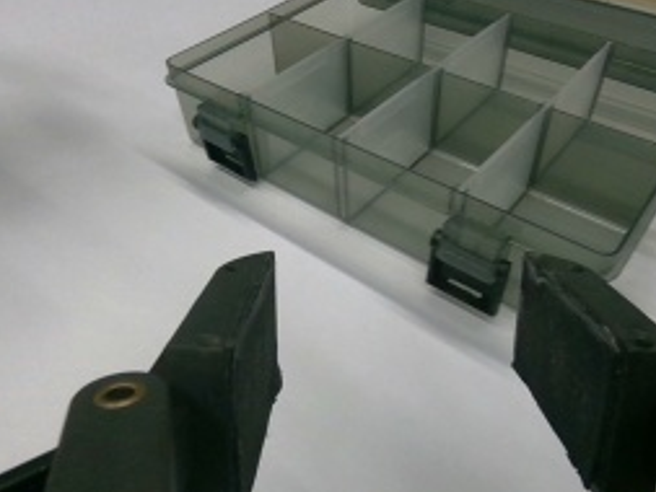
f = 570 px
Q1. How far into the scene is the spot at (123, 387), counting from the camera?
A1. 6.9 centimetres or so.

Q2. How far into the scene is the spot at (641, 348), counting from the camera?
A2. 6.7 centimetres or so.

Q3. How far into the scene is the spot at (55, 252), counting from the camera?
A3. 22.6 centimetres or so.

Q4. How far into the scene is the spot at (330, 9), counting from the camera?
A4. 30.8 centimetres or so.

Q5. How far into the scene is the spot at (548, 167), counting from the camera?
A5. 22.2 centimetres or so.

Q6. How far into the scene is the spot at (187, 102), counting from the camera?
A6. 24.9 centimetres or so.

